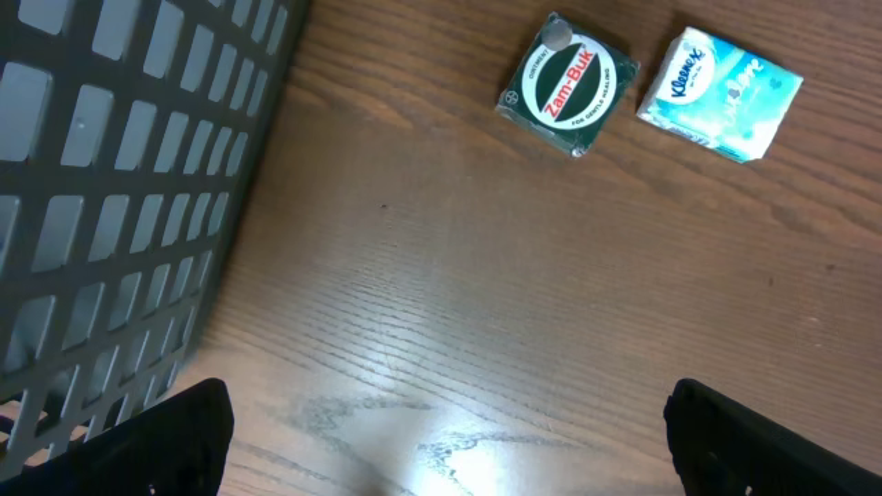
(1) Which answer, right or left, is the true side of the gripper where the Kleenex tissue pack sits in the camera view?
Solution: right
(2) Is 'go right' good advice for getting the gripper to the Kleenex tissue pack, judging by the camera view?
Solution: yes
